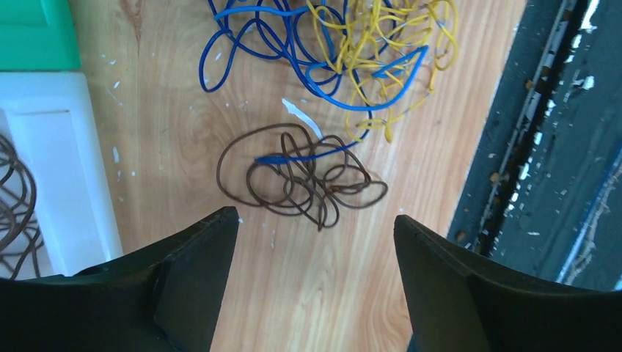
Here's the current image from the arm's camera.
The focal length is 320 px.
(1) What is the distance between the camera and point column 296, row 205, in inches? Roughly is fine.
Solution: The camera is 8 in from point column 296, row 205.
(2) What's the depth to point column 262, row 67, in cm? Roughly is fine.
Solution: It's about 17 cm away.
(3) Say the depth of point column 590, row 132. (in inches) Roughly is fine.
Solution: Depth: 8 in.
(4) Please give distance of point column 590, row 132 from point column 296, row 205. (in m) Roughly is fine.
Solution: That's roughly 0.20 m.
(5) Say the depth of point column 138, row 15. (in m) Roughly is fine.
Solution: About 0.15 m from the camera.
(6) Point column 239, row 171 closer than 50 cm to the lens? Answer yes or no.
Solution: Yes
